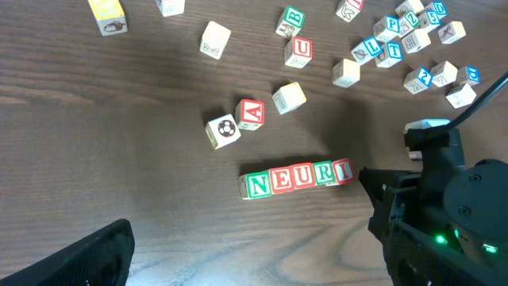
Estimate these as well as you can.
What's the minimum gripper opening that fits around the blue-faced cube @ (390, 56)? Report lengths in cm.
3.7 centimeters
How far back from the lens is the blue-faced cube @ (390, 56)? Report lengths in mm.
425 millimeters
